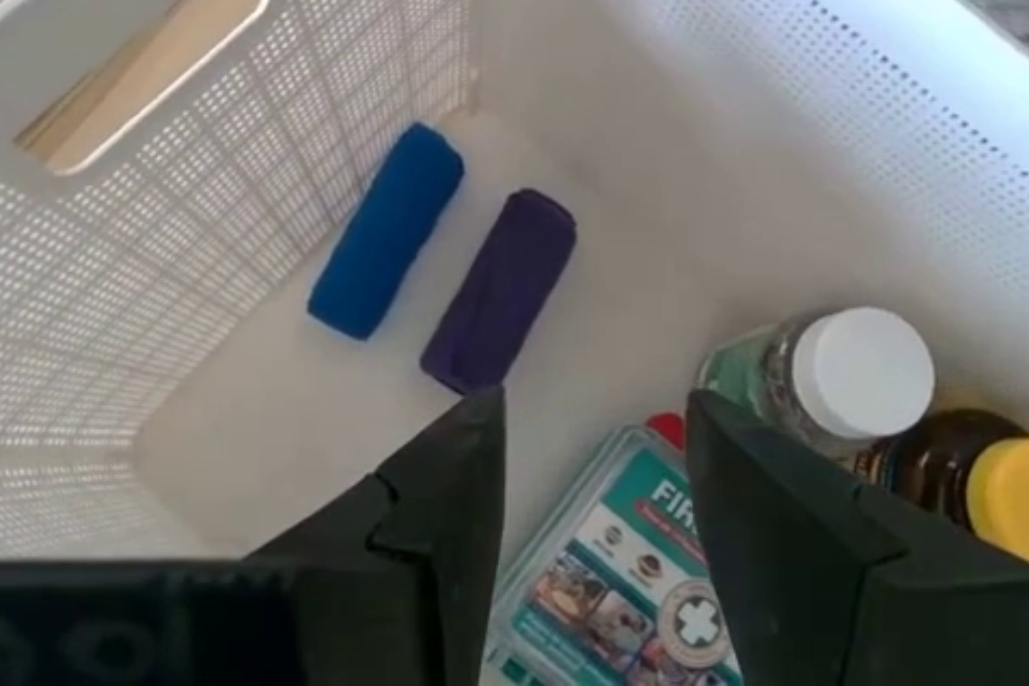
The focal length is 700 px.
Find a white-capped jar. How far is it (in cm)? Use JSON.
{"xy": [859, 376], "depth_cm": 26.1}
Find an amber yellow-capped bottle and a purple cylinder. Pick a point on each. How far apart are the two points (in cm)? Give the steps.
Amber yellow-capped bottle: pixel (1023, 503), depth ~ 24.0 cm
Purple cylinder: pixel (499, 287), depth ~ 34.2 cm
Offset across the image ~ 20.3 cm
Depth offset = 34.2 - 24.0 = 10.2 cm
Distance = sqrt(offset across the image**2 + depth offset**2) = sqrt(20.3**2 + 10.2**2) = 22.7 cm
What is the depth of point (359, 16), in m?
0.256
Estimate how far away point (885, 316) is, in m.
0.269
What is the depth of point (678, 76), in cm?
25.1
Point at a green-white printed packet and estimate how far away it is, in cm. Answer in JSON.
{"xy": [618, 570], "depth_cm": 30.1}
